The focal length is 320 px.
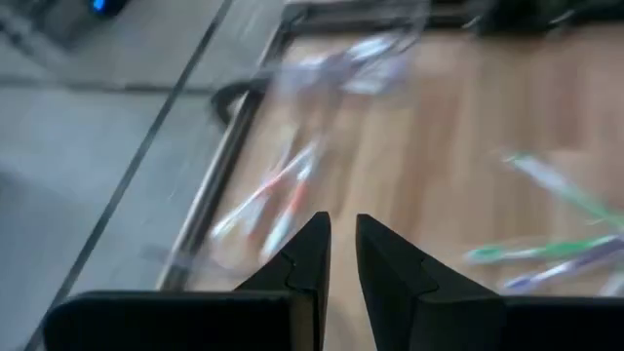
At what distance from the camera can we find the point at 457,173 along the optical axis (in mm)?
377

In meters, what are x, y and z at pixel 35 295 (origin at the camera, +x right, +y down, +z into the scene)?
(-1.397, 0.591, 1.569)

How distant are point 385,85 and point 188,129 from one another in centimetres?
159.3

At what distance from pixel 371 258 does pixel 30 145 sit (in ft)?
9.599

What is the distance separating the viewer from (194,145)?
1733 millimetres

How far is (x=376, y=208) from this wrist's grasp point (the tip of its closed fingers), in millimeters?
286

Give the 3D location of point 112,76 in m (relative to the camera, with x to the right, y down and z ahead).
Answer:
(-1.494, -0.754, 2.321)

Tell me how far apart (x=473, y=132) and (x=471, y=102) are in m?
0.047

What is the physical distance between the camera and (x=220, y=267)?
1.339 ft

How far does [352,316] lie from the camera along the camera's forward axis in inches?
13.34

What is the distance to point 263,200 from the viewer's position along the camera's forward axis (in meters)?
0.418

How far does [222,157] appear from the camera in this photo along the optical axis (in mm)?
479

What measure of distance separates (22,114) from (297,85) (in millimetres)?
2957

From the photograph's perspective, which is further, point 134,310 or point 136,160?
point 136,160

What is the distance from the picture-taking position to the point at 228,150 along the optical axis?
484mm

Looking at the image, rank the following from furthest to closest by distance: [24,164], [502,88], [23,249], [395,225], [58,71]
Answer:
[58,71], [24,164], [23,249], [502,88], [395,225]

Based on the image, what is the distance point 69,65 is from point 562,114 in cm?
330.5

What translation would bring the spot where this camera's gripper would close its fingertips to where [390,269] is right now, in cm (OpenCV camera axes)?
(0.7, 0.1, -4.0)

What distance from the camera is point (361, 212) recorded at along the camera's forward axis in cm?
39.1

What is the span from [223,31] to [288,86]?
1.972m

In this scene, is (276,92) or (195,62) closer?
(276,92)

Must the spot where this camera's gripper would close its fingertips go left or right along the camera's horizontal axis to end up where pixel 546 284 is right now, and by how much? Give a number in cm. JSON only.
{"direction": "right", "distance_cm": 21.4}

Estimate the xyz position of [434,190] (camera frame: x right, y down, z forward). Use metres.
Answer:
(0.143, 0.015, 0.376)

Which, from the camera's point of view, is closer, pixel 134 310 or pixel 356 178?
pixel 134 310

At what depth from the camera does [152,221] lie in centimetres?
157.4

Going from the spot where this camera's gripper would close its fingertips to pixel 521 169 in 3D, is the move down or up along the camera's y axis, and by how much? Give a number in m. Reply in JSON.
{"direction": "up", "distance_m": 0.029}

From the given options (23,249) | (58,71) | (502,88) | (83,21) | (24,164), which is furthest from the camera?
(83,21)
